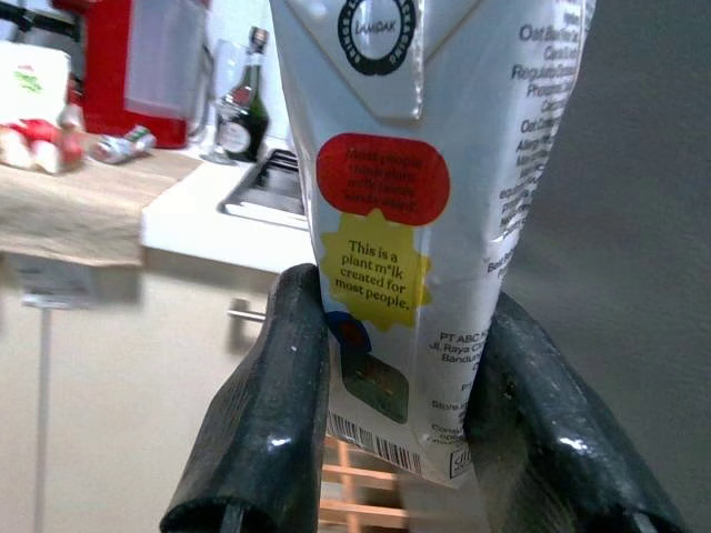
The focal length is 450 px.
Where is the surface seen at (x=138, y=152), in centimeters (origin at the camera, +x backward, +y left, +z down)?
(-62.4, 30.0, -15.1)

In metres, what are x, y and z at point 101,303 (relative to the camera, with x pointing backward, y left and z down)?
(-0.469, 0.264, 0.045)

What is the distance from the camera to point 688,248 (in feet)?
0.525

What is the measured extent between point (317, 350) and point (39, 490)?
0.672 m

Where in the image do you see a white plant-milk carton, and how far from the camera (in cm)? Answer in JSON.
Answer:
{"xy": [422, 212], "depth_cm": 6.0}

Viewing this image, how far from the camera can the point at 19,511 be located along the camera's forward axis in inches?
22.03

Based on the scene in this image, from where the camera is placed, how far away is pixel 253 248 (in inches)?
17.62

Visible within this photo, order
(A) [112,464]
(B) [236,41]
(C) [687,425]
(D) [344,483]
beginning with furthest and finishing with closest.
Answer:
(B) [236,41], (A) [112,464], (D) [344,483], (C) [687,425]

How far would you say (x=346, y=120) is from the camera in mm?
62

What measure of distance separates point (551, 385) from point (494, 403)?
0.033 ft

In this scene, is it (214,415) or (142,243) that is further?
(142,243)

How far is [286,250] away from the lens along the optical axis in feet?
1.475

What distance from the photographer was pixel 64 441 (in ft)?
1.732

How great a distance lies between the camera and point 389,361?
0.074 metres

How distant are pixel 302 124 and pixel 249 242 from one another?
39.2 centimetres

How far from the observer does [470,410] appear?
0.255ft

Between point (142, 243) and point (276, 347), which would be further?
point (142, 243)

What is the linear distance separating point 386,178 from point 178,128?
2.675 feet
